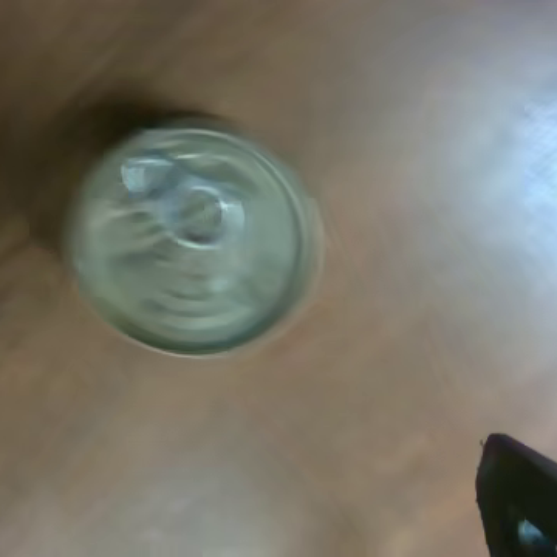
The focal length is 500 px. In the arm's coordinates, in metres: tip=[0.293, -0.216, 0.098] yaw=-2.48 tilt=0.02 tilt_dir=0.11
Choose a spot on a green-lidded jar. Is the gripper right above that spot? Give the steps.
Green-lidded jar: at (194, 239)
Where the gripper would land: (228, 289)
Offset right in the image ≈ -0.011 m
Offset up in the image ≈ 0.017 m
Image right, in the arm's axes = (cos(yaw), sin(yaw)) = (cos(-2.48), sin(-2.48)) = (-0.789, -0.614)
Image up, in the arm's axes = (-sin(yaw), cos(yaw)) = (0.614, -0.789)
Move = offset right * image right + offset up * image up = -0.011 * (-0.789, -0.614) + 0.017 * (0.614, -0.789) = (0.019, -0.007) m
Goal = tip + move = (0.293, -0.216) + (0.019, -0.007) = (0.312, -0.223) m
Length of the move = sqrt(0.019^2 + (-0.007)^2) = 0.02025 m
Lined up (within 0.02 m)? 0.02025 >= 0.02, so no
